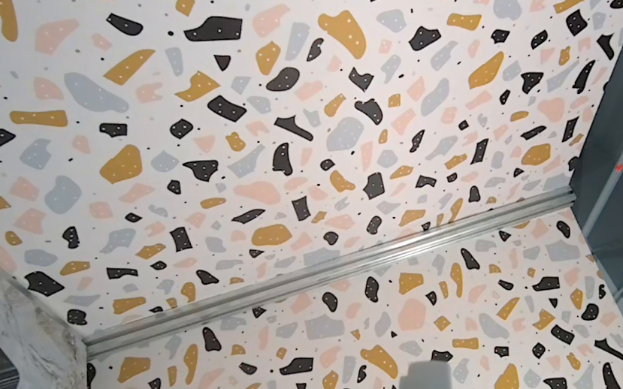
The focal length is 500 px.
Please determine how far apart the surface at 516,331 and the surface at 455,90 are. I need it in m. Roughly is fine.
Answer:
0.44 metres
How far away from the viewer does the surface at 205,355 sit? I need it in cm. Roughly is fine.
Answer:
91 centimetres
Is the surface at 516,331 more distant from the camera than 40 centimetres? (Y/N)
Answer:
Y
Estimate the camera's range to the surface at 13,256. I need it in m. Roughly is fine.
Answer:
0.76 metres
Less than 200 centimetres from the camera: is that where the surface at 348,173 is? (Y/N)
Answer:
Y
